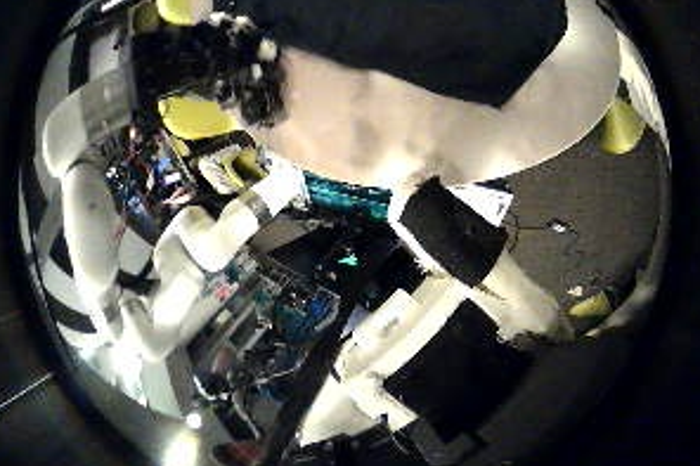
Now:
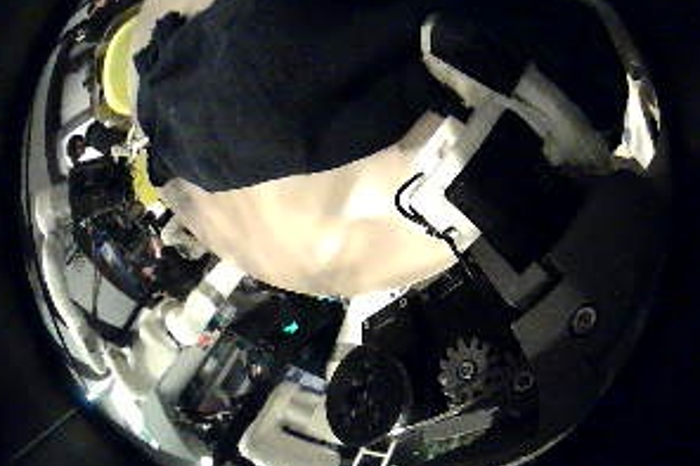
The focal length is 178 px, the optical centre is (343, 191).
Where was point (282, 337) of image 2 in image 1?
[344, 266]
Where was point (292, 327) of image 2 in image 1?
[350, 259]
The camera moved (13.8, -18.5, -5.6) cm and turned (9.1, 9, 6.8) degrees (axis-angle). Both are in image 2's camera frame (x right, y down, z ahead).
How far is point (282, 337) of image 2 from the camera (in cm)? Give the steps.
Match in image 1: (344, 266)
Lens distortion: too large to triangulate
Depth ~ 39.3 cm
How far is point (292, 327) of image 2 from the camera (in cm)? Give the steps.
Match in image 1: (350, 259)
Lens distortion: too large to triangulate
Depth ~ 44.8 cm
